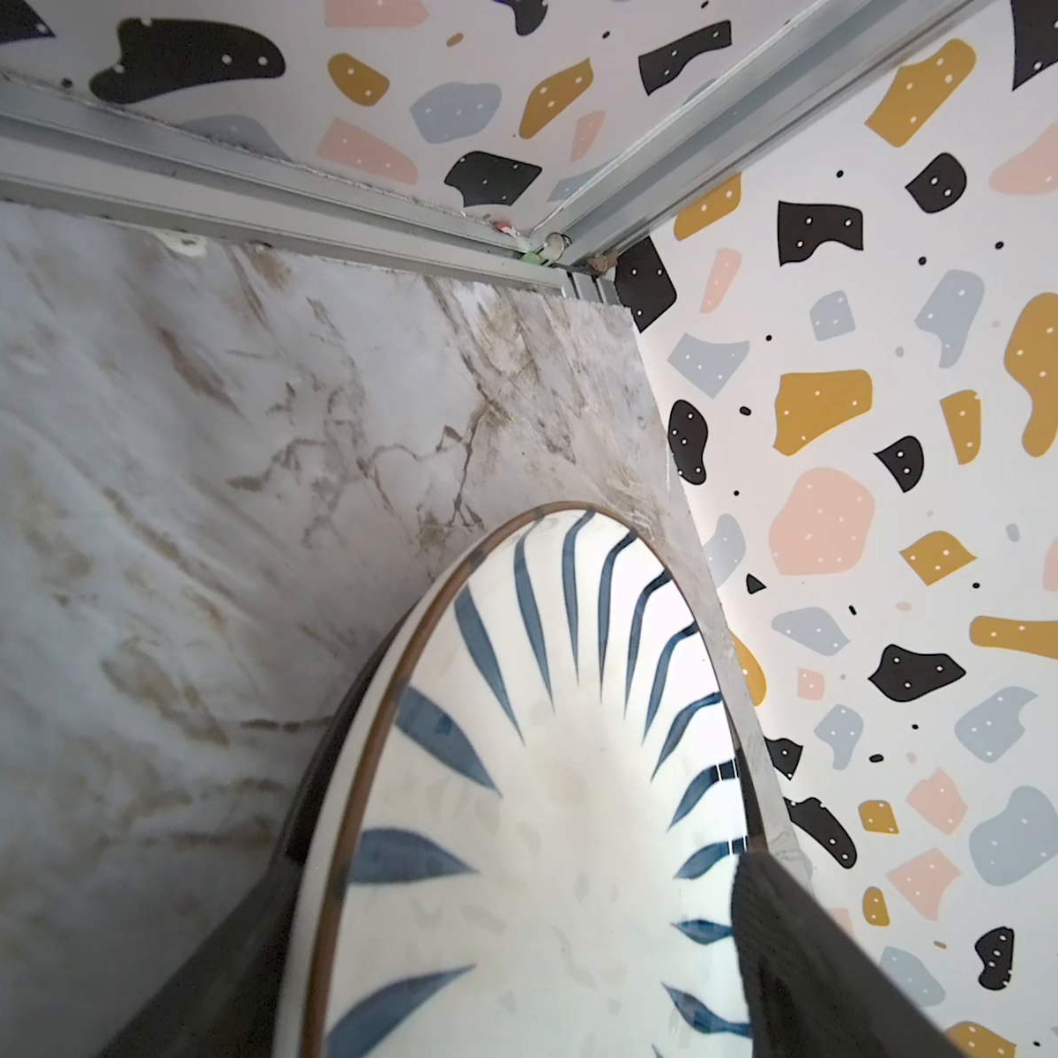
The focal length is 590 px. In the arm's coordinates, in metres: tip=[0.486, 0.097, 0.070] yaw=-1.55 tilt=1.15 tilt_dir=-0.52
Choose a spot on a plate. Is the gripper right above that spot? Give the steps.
Plate: pixel (533, 828)
Going straight down, the gripper lands at: (309, 890)
Error right in the image ≈ 0.053 m
Error up in the image ≈ 0.012 m
Image right, in the arm's axes = (cos(yaw), sin(yaw)) = (cos(-1.55), sin(-1.55)) = (0.021, -1.000)
Image up, in the arm's axes = (-sin(yaw), cos(yaw)) = (1.000, 0.021)
Move = error right * image right + error up * image up = 0.053 * (0.021, -1.000) + 0.012 * (1.000, 0.021) = (0.013, -0.053) m
Goal = tip + move = (0.486, 0.097) + (0.013, -0.053) = (0.499, 0.044) m
Length of the move = sqrt(0.013^2 + (-0.053)^2) = 0.055 m
Lined up (within 0.02 m)? 0.055 >= 0.02, so no
